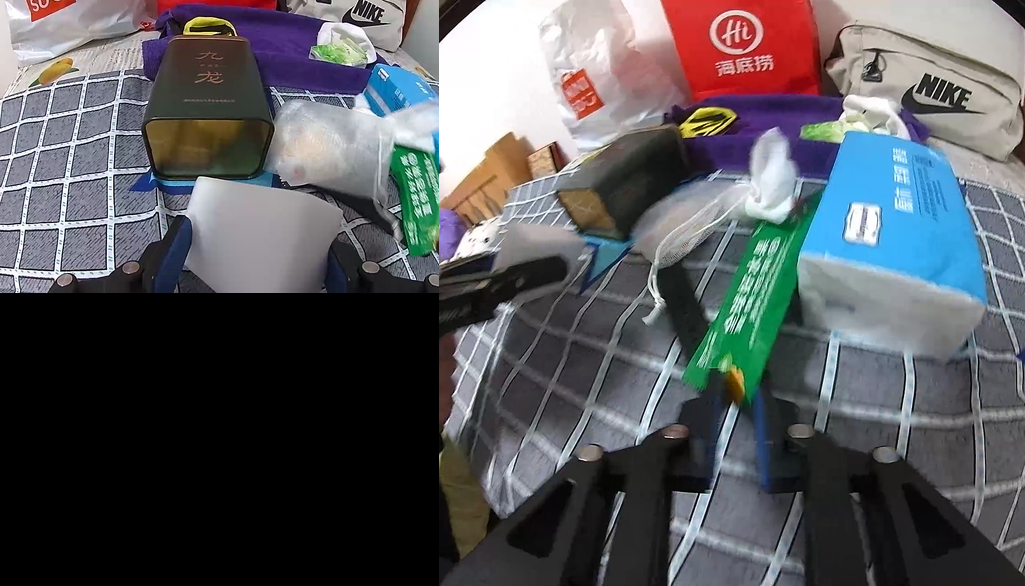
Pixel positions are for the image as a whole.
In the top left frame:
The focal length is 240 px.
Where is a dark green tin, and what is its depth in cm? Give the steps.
Pixel: (207, 106)
Opposite edges: (145, 108), (268, 108)
Span in pixels = 268 - 145 = 123 px
Real span: about 7.5 cm
Depth = focal length * real span / span in pixels = 240 * 7.5 / 123 = 14.6 cm
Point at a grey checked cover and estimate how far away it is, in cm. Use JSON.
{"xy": [59, 184], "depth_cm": 14.9}
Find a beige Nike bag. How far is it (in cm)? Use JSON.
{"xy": [347, 1], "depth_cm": 38.2}
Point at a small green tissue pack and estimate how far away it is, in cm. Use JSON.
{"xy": [336, 52], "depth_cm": 29.1}
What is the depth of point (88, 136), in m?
0.180
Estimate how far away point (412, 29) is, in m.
0.578
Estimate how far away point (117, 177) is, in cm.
16.3
